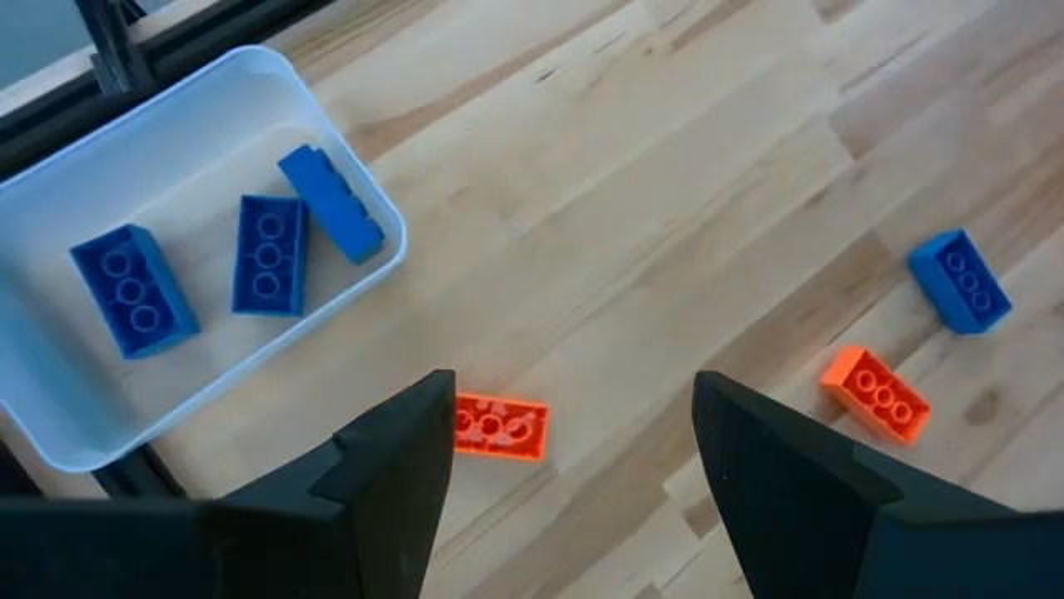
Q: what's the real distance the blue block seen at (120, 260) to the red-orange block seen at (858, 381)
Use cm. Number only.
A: 43.4
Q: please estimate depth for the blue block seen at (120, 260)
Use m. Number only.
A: 0.280
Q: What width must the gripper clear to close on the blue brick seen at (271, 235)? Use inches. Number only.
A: 1.4
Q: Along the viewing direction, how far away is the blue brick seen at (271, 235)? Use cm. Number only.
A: 29.2
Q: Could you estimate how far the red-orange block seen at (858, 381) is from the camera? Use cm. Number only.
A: 34.0
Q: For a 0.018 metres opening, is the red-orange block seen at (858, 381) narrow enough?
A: No.
